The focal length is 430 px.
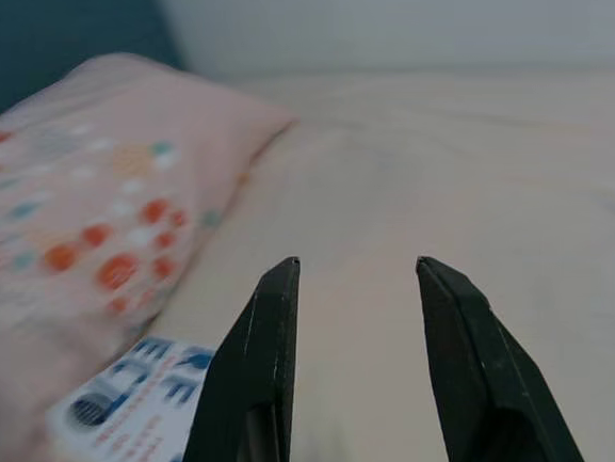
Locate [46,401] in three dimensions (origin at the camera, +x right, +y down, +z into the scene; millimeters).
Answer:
(-245, 160, 415)

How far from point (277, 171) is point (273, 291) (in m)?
0.65

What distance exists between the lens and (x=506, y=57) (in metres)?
0.83

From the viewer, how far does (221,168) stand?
64.6 centimetres

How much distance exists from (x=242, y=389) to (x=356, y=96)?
839 mm

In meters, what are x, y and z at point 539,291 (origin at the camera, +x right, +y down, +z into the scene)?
(0.237, 0.062, 0.438)

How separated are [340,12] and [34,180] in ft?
2.11

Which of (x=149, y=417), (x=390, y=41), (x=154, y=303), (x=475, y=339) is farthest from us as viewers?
(x=390, y=41)

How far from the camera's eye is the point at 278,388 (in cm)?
7.0

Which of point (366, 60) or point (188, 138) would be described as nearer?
point (188, 138)

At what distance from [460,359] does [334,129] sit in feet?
2.43

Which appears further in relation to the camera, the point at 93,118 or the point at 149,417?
the point at 93,118

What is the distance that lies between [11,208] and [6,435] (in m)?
0.22

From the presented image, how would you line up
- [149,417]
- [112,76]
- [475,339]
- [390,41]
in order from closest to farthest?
[475,339] → [149,417] → [112,76] → [390,41]

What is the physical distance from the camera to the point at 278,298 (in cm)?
8.5

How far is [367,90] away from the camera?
858mm

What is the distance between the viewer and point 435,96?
80.8cm

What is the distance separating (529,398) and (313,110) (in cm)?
81.6

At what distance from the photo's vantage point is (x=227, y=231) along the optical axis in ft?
2.04

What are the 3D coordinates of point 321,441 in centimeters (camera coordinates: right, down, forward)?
(1.2, 18.0, 37.5)

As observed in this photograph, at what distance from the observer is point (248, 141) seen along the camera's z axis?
728mm

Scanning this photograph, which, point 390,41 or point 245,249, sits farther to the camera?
point 390,41

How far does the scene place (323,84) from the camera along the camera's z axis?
90.3 cm
